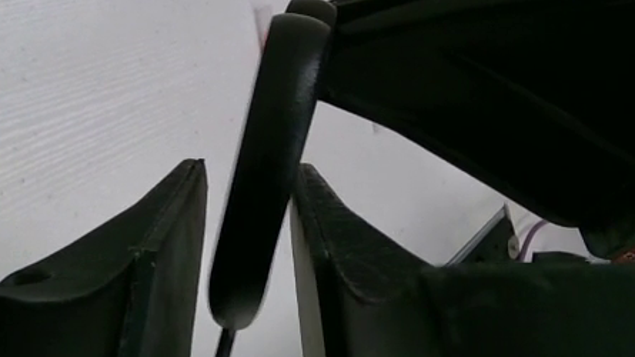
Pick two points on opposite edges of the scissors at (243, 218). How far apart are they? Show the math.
Real span ~ 1.1 cm
Edges: (224, 213), (278, 227)
Span in the image = sqrt((278 - 224)**2 + (227 - 213)**2) = 56 px
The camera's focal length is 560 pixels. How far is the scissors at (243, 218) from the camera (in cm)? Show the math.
Distance from the camera = focal length * real span / span in the image = 560 * 1.1 / 56 = 11.0 cm
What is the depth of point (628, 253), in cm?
12.5
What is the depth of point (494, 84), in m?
0.118
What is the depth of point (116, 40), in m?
0.383
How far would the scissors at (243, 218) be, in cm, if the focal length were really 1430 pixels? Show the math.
Distance from the camera = focal length * real span / span in the image = 1430 * 1.1 / 56 = 28.1 cm
